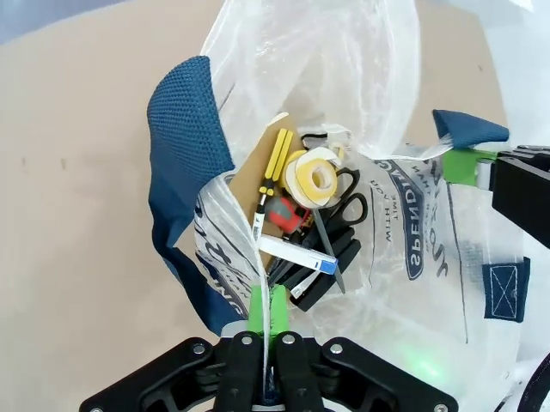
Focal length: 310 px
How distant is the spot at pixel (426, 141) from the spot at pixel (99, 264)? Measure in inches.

20.2

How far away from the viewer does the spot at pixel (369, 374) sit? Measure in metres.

0.090

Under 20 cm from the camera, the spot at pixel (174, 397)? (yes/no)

Yes

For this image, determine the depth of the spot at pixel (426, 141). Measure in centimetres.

46.3

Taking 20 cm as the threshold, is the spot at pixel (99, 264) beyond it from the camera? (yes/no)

Yes

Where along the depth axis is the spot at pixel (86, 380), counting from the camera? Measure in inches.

13.2

